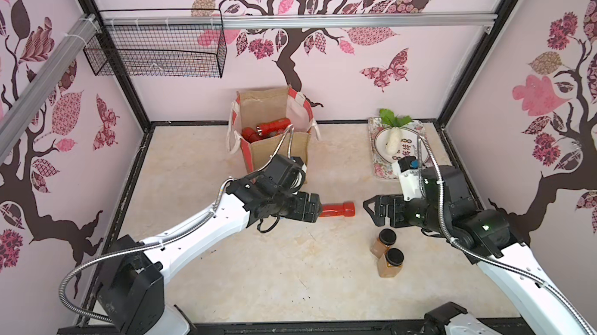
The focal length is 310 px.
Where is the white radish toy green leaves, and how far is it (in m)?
(396, 123), 1.191 m
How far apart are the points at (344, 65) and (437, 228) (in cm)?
69.7
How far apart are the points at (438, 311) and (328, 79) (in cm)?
79.9
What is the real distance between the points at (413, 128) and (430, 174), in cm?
71.7
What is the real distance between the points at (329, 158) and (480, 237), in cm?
67.7
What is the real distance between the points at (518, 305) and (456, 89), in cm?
87.7
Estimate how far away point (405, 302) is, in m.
0.824
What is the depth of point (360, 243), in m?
0.929
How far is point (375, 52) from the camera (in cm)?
106.9
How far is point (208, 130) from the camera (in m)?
1.219
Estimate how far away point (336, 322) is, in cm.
78.8
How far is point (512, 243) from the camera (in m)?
0.475
